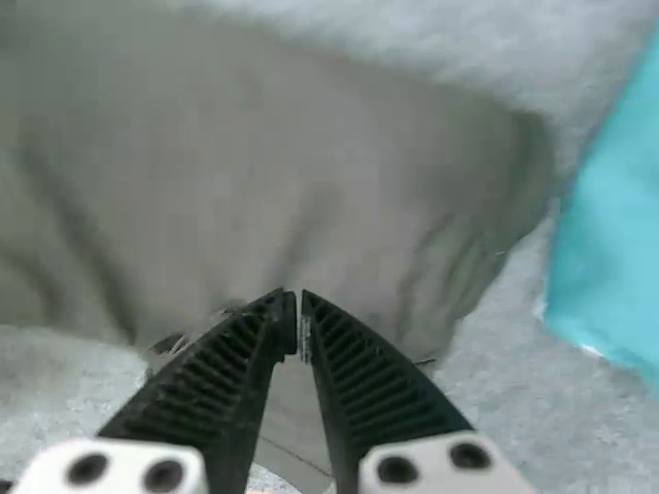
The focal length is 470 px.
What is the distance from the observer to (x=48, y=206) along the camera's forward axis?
199 mm

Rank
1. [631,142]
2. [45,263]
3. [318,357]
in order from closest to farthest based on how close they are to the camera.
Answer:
1. [318,357]
2. [631,142]
3. [45,263]

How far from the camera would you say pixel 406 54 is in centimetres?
16.6

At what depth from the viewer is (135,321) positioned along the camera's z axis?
0.223 meters

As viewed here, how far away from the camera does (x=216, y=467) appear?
0.258 feet

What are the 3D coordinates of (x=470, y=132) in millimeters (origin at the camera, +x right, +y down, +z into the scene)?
(55, -41, 177)

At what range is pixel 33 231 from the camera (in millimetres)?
204

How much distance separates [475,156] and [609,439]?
171 mm

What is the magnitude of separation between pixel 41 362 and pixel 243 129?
0.162 m

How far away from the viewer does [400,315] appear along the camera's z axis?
21.4 cm

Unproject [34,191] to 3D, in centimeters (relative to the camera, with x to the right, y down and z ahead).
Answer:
(-12.1, -2.1, 19.6)

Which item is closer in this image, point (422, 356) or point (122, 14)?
point (122, 14)

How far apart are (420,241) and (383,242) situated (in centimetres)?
1.6

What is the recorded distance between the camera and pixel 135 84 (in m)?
0.175

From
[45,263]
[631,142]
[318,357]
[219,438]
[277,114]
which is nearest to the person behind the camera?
[219,438]

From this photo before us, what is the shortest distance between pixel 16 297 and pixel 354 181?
0.549 ft

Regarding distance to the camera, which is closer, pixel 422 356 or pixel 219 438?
pixel 219 438

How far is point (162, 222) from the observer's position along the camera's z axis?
0.199m

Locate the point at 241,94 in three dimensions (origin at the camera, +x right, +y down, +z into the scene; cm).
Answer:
(-3.1, -5.5, 17.5)

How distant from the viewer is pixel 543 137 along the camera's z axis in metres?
0.176

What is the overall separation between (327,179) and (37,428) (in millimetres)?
215

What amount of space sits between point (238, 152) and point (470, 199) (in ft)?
0.309
